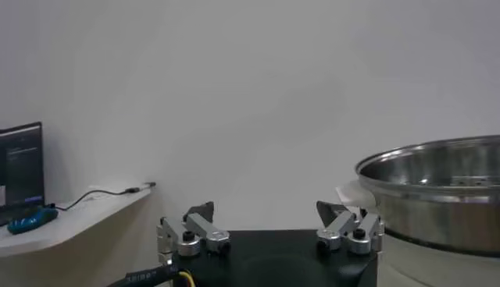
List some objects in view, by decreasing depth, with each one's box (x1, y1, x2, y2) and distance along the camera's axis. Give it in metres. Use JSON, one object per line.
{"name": "black laptop", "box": [0, 122, 45, 225], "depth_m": 0.733}
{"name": "blue computer mouse", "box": [7, 207, 59, 234], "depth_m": 0.522}
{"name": "stainless steel pot", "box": [355, 136, 500, 257], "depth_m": 0.263}

